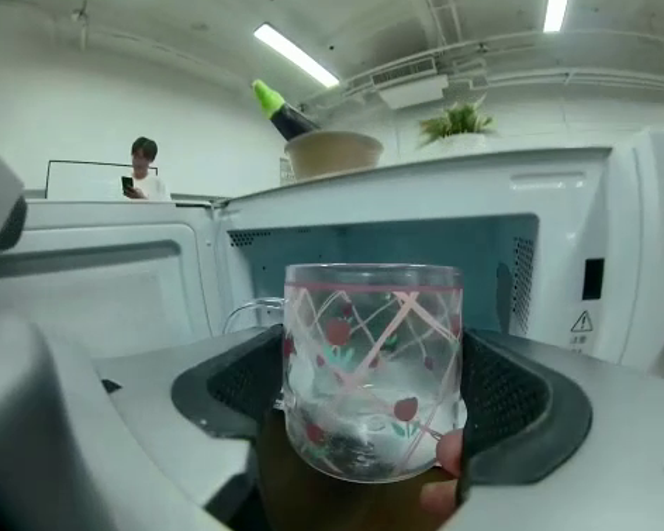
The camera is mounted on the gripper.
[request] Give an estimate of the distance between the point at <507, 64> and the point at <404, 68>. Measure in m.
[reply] The 3D distance between the point at <507, 64> and the point at <404, 68> comes to 1.61 metres.
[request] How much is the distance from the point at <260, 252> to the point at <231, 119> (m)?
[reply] The Euclidean distance from the point at <260, 252> to the point at <231, 119> measures 3.58 metres.
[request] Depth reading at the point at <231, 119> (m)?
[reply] The distance between the lens and the point at <231, 119> is 2.73 metres.
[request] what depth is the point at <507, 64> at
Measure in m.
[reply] The point at <507, 64> is at a depth of 1.53 metres.
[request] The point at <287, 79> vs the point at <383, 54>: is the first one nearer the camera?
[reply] no
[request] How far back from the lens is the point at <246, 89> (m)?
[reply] Looking through the camera, the point at <246, 89> is about 2.41 metres away.
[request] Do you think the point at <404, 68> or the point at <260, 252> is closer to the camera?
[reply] Between the point at <404, 68> and the point at <260, 252>, the one that comes first in depth is the point at <260, 252>.
